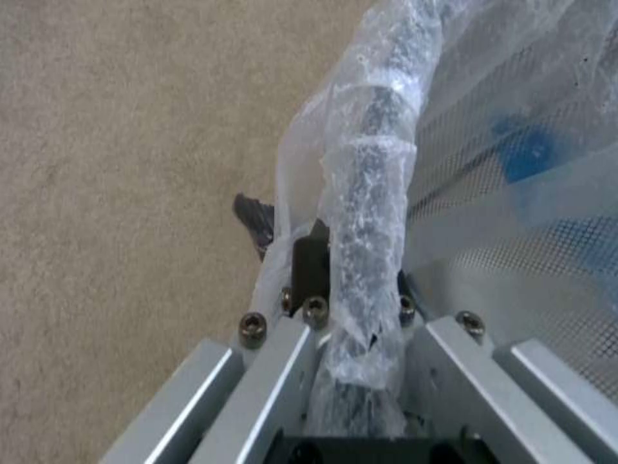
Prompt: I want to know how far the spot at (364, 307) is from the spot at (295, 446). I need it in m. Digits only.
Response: 0.038

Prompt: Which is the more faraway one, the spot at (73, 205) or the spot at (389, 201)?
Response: spot at (73, 205)

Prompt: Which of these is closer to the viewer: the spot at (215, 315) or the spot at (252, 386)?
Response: spot at (252, 386)

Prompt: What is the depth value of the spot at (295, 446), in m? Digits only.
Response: 0.063

